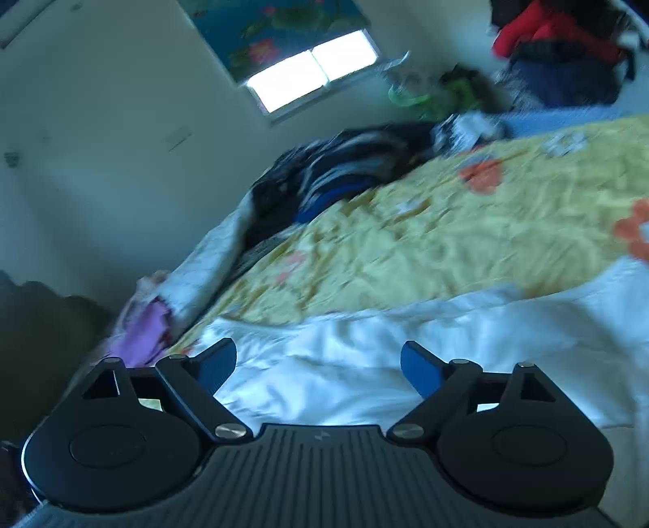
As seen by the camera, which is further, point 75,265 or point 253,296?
point 75,265

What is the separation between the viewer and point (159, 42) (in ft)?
4.78

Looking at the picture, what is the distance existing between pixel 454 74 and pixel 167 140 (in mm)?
2243

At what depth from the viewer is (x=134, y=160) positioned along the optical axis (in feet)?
5.51

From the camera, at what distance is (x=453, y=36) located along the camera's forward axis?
174.3 centimetres

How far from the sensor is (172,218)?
1.88 metres

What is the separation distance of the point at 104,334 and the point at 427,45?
3340 mm

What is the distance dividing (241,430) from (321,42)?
247.5 cm

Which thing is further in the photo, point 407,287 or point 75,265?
point 75,265

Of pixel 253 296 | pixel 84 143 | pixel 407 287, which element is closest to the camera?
pixel 407 287

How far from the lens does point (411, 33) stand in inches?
76.18

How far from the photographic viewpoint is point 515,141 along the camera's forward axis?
477 mm

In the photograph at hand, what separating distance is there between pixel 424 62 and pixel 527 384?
2832 mm

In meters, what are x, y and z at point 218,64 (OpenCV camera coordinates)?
(-0.716, -1.447, 1.655)

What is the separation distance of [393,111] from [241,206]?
5.605 ft

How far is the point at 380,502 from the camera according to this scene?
39 mm

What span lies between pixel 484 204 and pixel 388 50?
92.42 inches

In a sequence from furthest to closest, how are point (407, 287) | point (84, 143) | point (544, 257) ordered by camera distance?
point (84, 143), point (407, 287), point (544, 257)

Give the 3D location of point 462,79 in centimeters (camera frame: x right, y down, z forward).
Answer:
(107.9, -146.2, 176.6)

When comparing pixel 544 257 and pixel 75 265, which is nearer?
pixel 544 257

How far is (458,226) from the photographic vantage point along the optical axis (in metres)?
0.38

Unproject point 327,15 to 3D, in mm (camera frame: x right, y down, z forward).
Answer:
(52, -1996, 1722)

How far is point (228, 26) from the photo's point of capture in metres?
1.56
